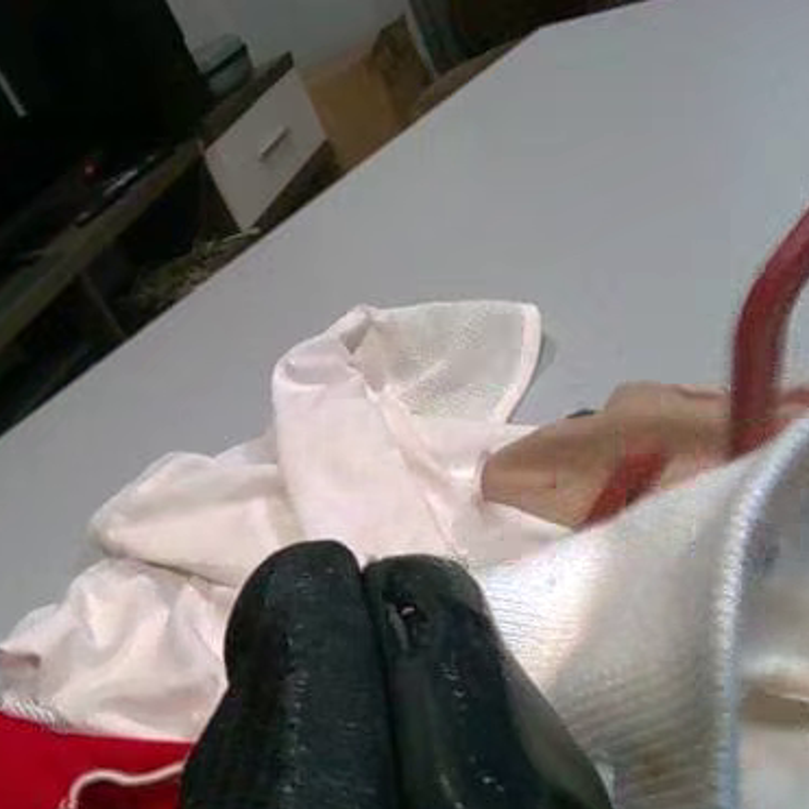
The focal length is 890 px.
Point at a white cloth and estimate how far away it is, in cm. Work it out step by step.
Location: (391, 404)
Endpoints: (1, 672), (527, 385)
Apparent size = sqrt((527 - 1)**2 + (672 - 385)**2) = 599 px
Actual size ~ 26.7 cm
Distance from the camera = focal length * actual size / apparent size = 890 * 26.7 / 599 = 39.7 cm
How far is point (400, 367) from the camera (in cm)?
44.5
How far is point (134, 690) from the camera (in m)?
0.359
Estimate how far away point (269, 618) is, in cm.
7.9
